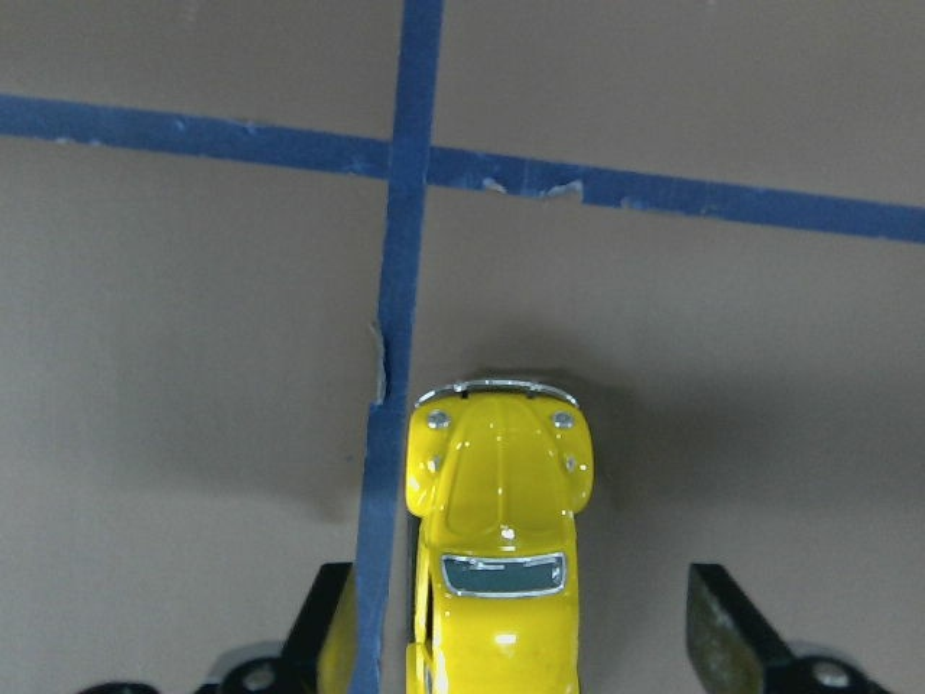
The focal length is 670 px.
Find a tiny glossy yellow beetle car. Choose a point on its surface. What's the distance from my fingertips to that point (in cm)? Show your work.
Where the fingertips would meet: pixel (518, 589), depth: about 16.0 cm
Tiny glossy yellow beetle car: pixel (499, 469), depth: about 15.7 cm
Ahead = object depth - fingertip depth = 15.7 - 16.0 = -0.3 cm
Right of the fingertips: about -0.5 cm
Down from the fingertips: about -2.9 cm
Straight-line distance = sqrt(ahead^2 + right^2 + down^2) = sqrt((-0.3)^2 + (-0.5)^2 + (-2.9)^2) = 3.0 cm
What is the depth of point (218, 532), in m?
0.184
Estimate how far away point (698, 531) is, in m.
0.194
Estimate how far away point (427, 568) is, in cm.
16.0
